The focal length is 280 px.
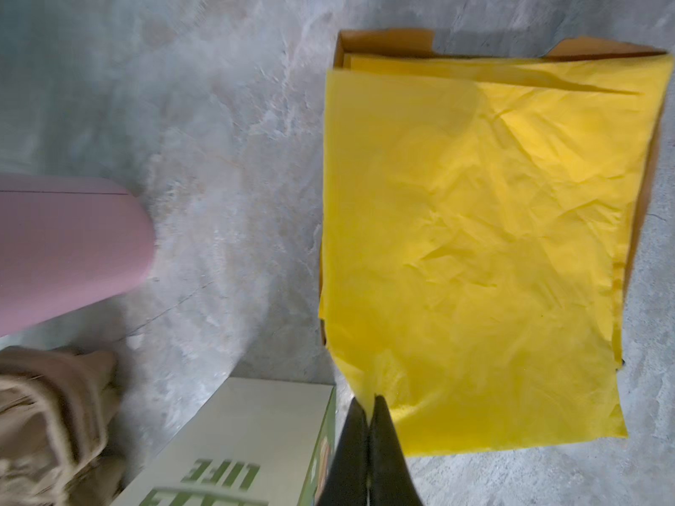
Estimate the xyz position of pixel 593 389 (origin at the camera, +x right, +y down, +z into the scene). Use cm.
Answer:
(16.2, 8.2, 16.5)

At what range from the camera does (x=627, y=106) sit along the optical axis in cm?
15.9

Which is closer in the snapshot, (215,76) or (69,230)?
(69,230)

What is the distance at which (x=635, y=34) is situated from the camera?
196 mm

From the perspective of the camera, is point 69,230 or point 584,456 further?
point 584,456

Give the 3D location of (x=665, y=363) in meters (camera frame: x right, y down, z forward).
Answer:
(0.301, 0.096, 0.231)

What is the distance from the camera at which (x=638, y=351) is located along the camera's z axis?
0.23 metres

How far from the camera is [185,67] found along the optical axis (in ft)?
0.84

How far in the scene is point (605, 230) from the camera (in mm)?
173

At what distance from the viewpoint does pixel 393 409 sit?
0.552ft

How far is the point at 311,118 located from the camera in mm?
247

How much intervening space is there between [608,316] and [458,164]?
140 millimetres

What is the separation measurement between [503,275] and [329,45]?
0.710 feet

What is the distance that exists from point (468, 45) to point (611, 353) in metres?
0.23

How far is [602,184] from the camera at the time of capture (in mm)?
170

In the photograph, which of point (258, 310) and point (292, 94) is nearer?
point (292, 94)

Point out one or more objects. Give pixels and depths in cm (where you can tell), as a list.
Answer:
- pulp cup carrier (29, 407)
- pink cup (38, 254): 20.0 cm
- yellow sheet (476, 219): 17.7 cm

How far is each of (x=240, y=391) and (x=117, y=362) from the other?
140 mm
